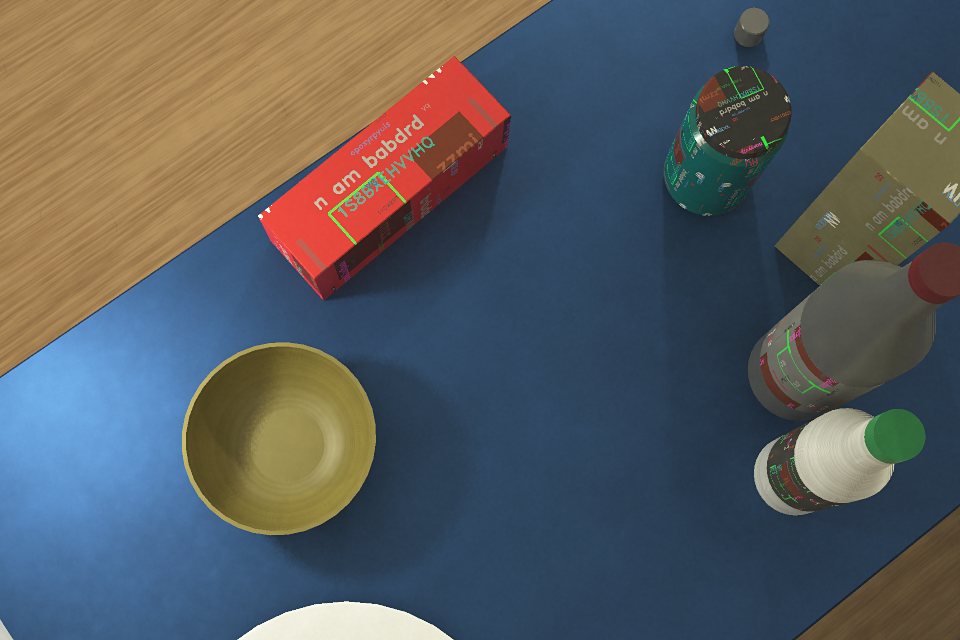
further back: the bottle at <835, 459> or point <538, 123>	point <538, 123>
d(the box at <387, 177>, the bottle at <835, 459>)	37.7 centimeters
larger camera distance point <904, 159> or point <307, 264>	point <307, 264>
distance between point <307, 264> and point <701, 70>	36.6 centimeters
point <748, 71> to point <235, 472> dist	47.2 centimeters
